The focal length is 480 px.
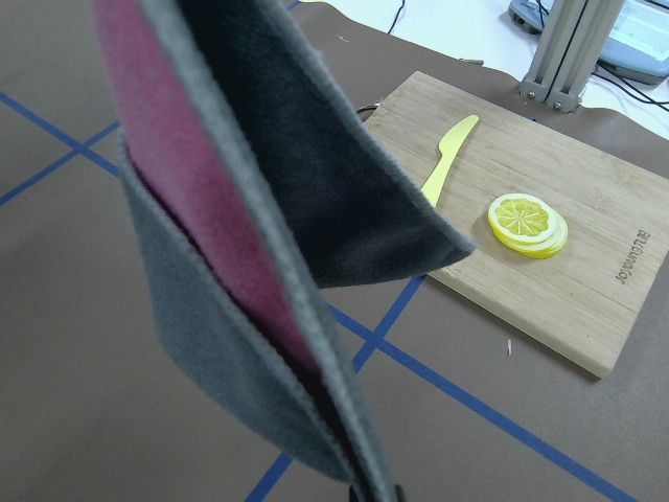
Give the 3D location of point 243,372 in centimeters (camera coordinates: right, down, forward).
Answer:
(-2.4, 3.1, 12.3)

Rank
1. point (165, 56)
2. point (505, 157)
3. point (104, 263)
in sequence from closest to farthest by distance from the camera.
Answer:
1. point (165, 56)
2. point (104, 263)
3. point (505, 157)

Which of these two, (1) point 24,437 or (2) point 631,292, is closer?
(1) point 24,437

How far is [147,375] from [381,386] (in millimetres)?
186

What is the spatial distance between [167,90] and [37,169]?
535 millimetres

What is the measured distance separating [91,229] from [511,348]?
0.406m

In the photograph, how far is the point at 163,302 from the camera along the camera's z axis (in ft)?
0.452

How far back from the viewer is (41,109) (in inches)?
23.08

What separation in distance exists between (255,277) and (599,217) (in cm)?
45.3

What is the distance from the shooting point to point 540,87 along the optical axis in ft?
1.850

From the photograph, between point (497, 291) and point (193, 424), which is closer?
point (193, 424)

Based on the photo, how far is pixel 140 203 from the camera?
109 mm

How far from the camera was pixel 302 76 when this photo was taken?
0.366ft

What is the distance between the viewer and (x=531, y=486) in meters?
0.338

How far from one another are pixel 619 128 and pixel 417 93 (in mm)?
232

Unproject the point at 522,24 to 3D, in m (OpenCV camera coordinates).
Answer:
(0.316, -0.382, 0.819)

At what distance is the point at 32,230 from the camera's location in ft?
1.559

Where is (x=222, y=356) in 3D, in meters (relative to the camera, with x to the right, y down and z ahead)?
(-0.030, 0.028, 0.127)

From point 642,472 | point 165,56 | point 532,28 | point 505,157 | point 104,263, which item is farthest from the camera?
point 532,28

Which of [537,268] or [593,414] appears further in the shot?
[537,268]

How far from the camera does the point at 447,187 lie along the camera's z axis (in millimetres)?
483

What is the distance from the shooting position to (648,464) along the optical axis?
0.345m
